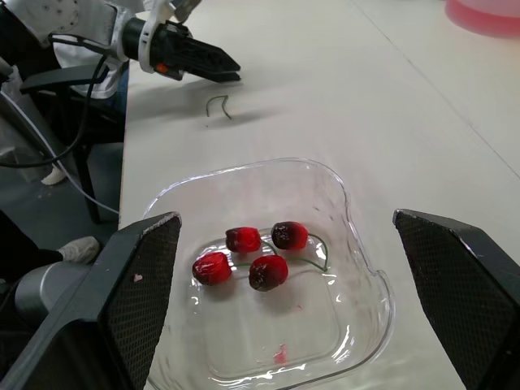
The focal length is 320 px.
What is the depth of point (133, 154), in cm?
39.1
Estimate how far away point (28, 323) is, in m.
0.341
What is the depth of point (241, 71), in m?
0.465
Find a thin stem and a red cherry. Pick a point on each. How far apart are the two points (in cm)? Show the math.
Thin stem: pixel (326, 249), depth: about 28.1 cm
Red cherry: pixel (212, 270), depth: about 26.3 cm
Gap across the image: about 9.8 cm
Depth gap = 28.1 - 26.3 = 1.8 cm
Straight-line distance = sqrt(gap across the image^2 + depth gap^2) = sqrt(9.8^2 + 1.8^2) = 10.0 cm
